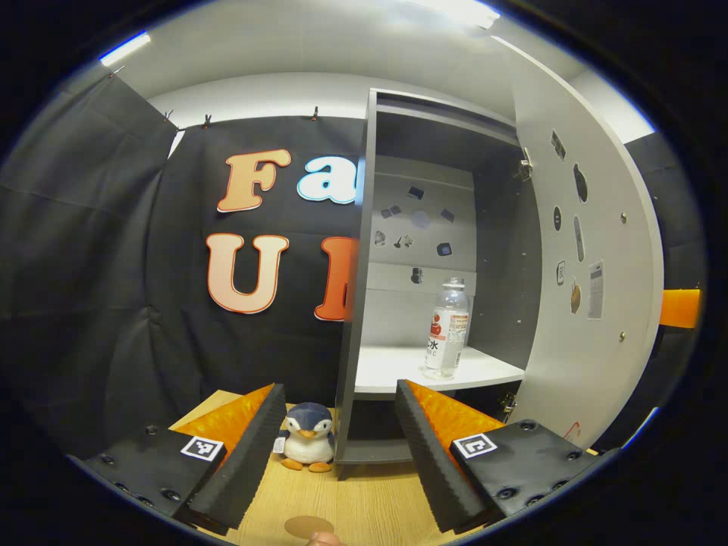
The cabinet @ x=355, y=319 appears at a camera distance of 13.0 inches.
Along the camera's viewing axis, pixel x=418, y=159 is 26.4 inches out.
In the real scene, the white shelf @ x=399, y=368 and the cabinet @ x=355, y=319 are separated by 8.5 inches, point to point.
